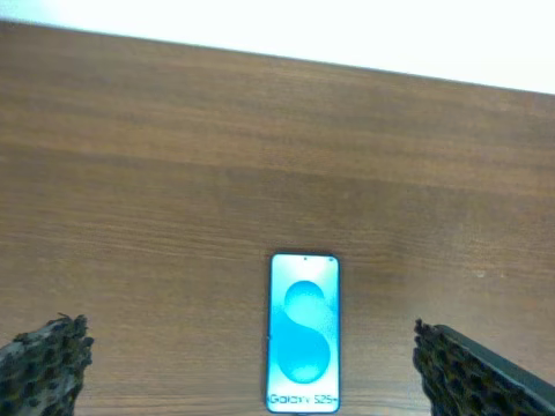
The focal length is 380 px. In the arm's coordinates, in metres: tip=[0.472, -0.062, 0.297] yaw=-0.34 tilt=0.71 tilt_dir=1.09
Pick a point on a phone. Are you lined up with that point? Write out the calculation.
Phone: pixel (303, 331)
Where the gripper would land if lowered vertically: (221, 311)
Gap right in the picture ≈ 0.085 m
Gap up in the picture ≈ -0.019 m
Picture right, in the arm's axes = (cos(yaw), sin(yaw)) = (cos(-0.34), sin(-0.34)) = (0.943, -0.333)
Picture up, in the arm's axes = (-sin(yaw), cos(yaw)) = (0.333, 0.943)
Move = gap right × picture right + gap up × picture up = 0.085 × (0.943, -0.333) + (-0.019) × (0.333, 0.943) = (0.074, -0.046) m
Target = tip + move = (0.472, -0.062) + (0.074, -0.046) = (0.546, -0.108) m
Length of the move = √(0.074² + (-0.046)²) = 0.087 m
Lined up (within 0.02 m)? 0.087 ≥ 0.02, so no
